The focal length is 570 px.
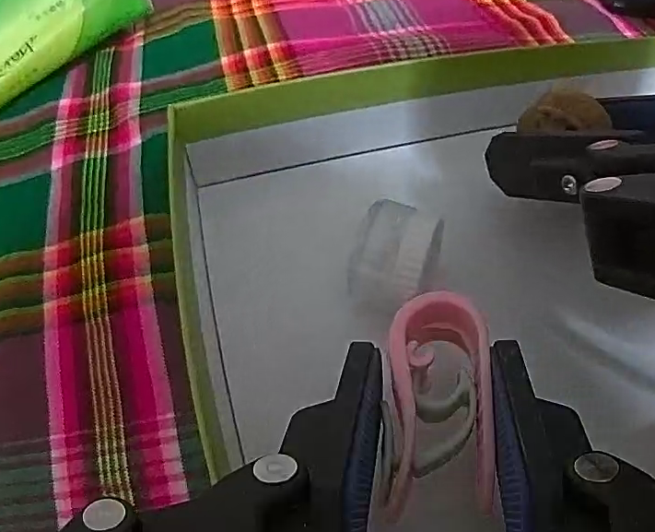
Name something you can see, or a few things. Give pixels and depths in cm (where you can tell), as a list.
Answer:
- shallow green-rimmed box (184, 230)
- clear round cap (401, 248)
- pink curled plastic clip (433, 326): 12.4 cm

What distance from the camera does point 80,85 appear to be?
228 mm

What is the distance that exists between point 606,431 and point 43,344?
0.160 meters

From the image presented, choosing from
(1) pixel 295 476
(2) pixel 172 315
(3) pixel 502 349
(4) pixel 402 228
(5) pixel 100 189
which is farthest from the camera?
(5) pixel 100 189

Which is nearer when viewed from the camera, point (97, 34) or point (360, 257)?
point (360, 257)

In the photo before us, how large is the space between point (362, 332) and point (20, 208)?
133mm

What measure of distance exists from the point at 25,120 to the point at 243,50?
0.102 m

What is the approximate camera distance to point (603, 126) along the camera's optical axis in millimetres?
145

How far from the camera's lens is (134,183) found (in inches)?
7.39

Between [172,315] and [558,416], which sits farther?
[172,315]

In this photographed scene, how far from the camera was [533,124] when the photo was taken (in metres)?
0.154

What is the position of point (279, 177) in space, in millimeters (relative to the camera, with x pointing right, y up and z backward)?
(-16, 29, -185)

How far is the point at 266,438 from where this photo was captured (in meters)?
0.136

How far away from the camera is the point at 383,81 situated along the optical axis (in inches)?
6.59

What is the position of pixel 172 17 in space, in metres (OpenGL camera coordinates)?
(-0.081, 0.120, -0.257)

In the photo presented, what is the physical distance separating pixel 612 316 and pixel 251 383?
0.103 metres

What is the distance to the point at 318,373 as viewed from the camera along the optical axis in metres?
0.146

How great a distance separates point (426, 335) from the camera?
0.125 metres
